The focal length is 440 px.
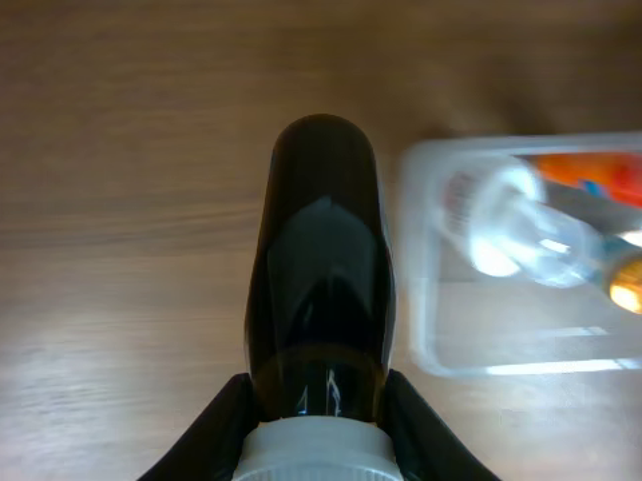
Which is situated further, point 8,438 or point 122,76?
point 8,438

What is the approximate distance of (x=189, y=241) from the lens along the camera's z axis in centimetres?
31.8

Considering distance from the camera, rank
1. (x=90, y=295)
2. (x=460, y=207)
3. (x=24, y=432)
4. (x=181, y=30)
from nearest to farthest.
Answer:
(x=460, y=207) → (x=181, y=30) → (x=90, y=295) → (x=24, y=432)

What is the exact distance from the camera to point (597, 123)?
305 mm

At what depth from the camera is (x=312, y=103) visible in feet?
0.955

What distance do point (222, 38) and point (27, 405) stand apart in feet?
1.092

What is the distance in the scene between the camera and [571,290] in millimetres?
347

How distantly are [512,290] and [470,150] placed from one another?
179 millimetres

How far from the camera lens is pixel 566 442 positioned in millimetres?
402

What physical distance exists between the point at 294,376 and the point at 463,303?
291 millimetres

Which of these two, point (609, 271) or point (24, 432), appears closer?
point (609, 271)

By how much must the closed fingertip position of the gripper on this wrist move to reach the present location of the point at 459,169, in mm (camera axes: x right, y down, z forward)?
(69, -69, 118)

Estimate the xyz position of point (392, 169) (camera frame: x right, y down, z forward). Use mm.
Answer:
(51, -51, 308)

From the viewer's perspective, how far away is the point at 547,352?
366 millimetres

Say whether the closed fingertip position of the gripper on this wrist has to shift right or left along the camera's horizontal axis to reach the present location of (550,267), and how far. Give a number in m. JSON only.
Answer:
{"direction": "right", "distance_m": 0.104}

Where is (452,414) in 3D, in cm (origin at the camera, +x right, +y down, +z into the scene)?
(11.7, 15.5, 38.4)

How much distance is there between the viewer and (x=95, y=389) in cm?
35.6

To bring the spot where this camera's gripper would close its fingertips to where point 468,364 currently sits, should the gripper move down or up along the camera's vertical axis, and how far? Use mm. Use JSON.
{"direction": "down", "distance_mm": 71}

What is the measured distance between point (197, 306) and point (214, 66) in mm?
175

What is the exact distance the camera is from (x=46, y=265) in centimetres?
31.8

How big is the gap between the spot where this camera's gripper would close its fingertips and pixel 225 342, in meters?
0.268

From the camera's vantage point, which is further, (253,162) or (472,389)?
(472,389)

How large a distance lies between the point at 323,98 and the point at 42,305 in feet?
0.856

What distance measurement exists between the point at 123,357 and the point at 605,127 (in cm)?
40.3

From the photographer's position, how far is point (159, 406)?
36.5cm

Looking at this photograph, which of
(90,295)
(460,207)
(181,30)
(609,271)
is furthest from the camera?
(90,295)

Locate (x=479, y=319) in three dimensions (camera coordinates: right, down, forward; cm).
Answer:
(12.9, 6.5, 35.2)
